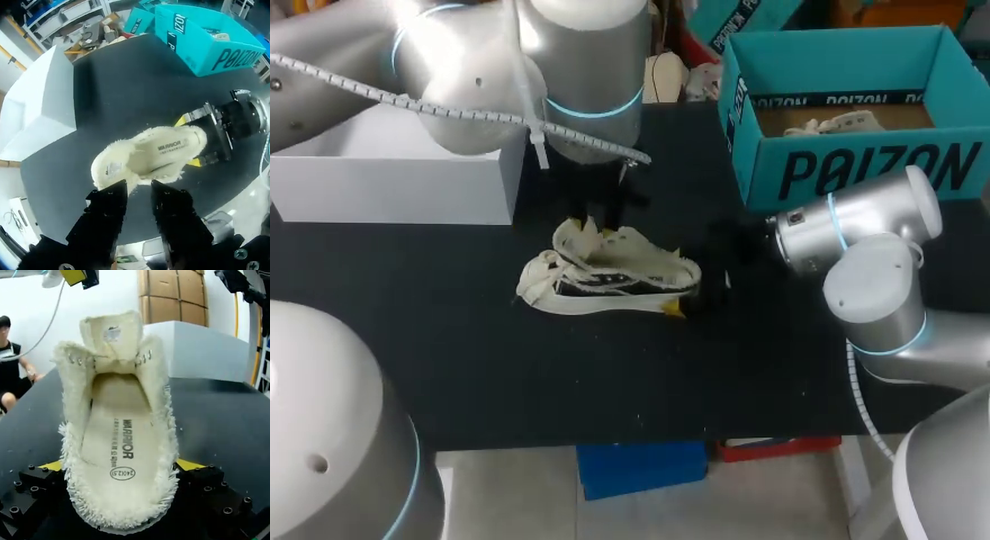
hey which is further back, the insole located at 121,439 or the spot at 125,317 -> the spot at 125,317
Who is nearer to the camera, the tongue located at 111,333 or the spot at 123,497? -> the spot at 123,497
What is the distance between the camera and the spot at 160,304? -> 113.7 cm
